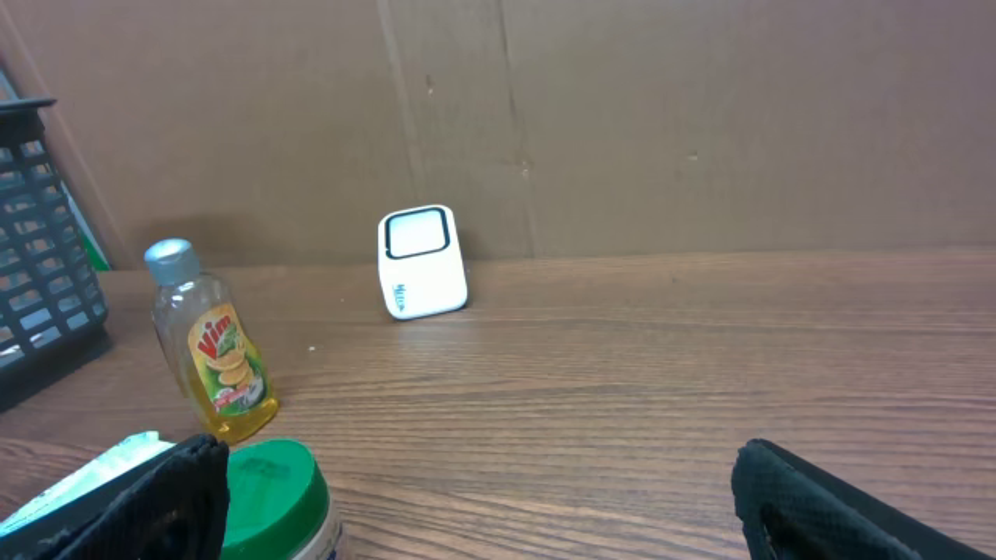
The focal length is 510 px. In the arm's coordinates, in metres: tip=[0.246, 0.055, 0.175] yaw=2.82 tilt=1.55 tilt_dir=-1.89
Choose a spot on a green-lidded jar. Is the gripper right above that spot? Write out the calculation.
Green-lidded jar: at (285, 523)
Spot straight below the gripper: below the picture
Offset right in the picture ≈ -0.112 m
Offset up in the picture ≈ 0.084 m
Picture right, in the arm's axes = (cos(yaw), sin(yaw)) = (cos(2.82), sin(2.82)) = (-0.949, 0.316)
Picture up, in the arm's axes = (-sin(yaw), cos(yaw)) = (-0.316, -0.949)
Move = offset right × picture right + offset up × picture up = -0.112 × (-0.949, 0.316) + 0.084 × (-0.316, -0.949) = (0.080, -0.115) m
New position = tip + move = (0.246, 0.055) + (0.080, -0.115) = (0.326, -0.060) m
Length of the move = √(0.080² + (-0.115)²) = 0.140 m
Lined up (within 0.02 m)? 0.140 ≥ 0.02, so no
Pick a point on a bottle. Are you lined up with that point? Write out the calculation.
Bottle: at (212, 355)
Spot straight below the gripper: below the picture
Offset right in the picture ≈ -0.234 m
Offset up in the picture ≈ 0.244 m
Picture right, in the arm's axes = (cos(yaw), sin(yaw)) = (cos(2.82), sin(2.82)) = (-0.949, 0.316)
Picture up, in the arm's axes = (-sin(yaw), cos(yaw)) = (-0.316, -0.949)
Move = offset right × picture right + offset up × picture up = -0.234 × (-0.949, 0.316) + 0.244 × (-0.316, -0.949) = (0.145, -0.305) m
New position = tip + move = (0.246, 0.055) + (0.145, -0.305) = (0.391, -0.250) m
Length of the move = √(0.145² + (-0.305)²) = 0.338 m
Lined up (within 0.02 m)? 0.338 ≥ 0.02, so no
